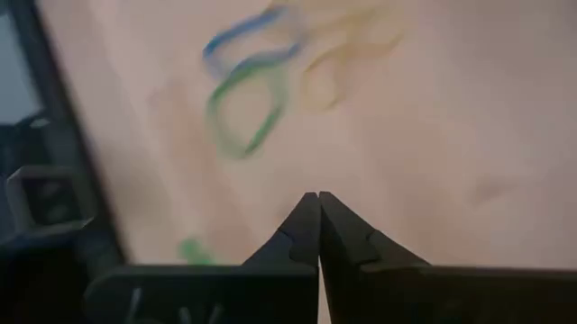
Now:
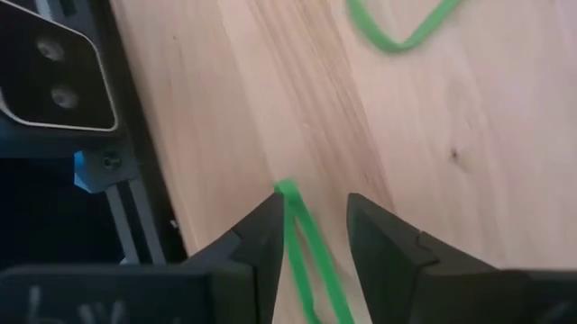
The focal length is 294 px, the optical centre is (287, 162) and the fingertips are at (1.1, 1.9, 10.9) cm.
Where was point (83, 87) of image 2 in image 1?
[69, 202]
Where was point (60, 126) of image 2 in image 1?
[62, 223]
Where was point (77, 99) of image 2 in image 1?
[67, 208]
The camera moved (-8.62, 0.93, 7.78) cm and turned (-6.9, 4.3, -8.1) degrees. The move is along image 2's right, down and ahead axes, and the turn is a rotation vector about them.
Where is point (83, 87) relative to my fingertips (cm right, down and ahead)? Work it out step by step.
Match in image 1: (69, 202)
Lens distortion: small
Without the rotation = (69, 202) rotated by (6.9, -4.3, 8.1) degrees = (32, 133)
Disparity in x = 32 − 83 = -51 px
Pixels from centre = 32 − 287 = -255 px
Depth = (focal length × move right − pixels from centre × move ahead) / disparity = (294 × (-8.62) − (-255) × 7.78) / (-51) = (-2534.28 − (-1983.9)) / (-51) = -550.38 / (-51) = 10.8 cm
Right of the camera = (x − centre x) × depth / focal length = (83 − 287) × 10.8 / 294 = -7.5 cm
Down from the camera = (y − centre y) × depth / focal length = (87 − 162) × 10.8 / 294 = -2.8 cm
Offset = (right, down, depth) − fingertips = (-7.5, -2.8, 10.8) − (1.1, 1.9, 10.9) = (-8.6, -4.7, -0.1) cm
Between the fingers? no
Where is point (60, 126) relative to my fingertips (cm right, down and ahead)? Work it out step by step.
Match in image 1: (62, 223)
Lens distortion: small, but there's too little parallax to triangulate reliably
Depth by eye ≈ 9.7 cm
Right of the camera = (x − centre x) × depth / focal length = (60 − 287) × 9.7 / 294 = -7.5 cm
Down from the camera = (y − centre y) × depth / focal length = (126 − 162) × 9.7 / 294 = -1.2 cm
Offset = (right, down, depth) − fingertips = (-7.5, -1.2, 9.7) − (1.1, 1.9, 10.9) = (-8.6, -3.1, -1.2) cm
Between the fingers? no
